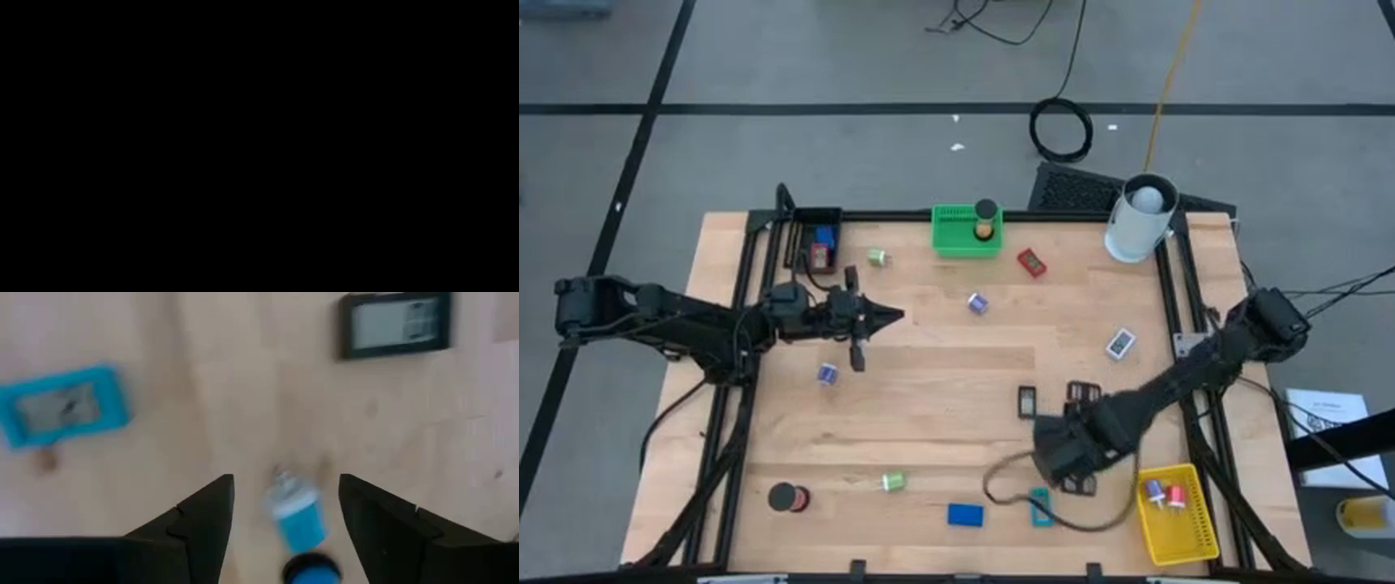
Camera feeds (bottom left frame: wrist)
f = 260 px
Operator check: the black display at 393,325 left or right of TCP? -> right
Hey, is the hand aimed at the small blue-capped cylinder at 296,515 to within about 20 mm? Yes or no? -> no
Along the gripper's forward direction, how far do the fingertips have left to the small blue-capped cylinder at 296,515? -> 30 mm
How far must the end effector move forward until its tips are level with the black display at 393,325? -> 61 mm
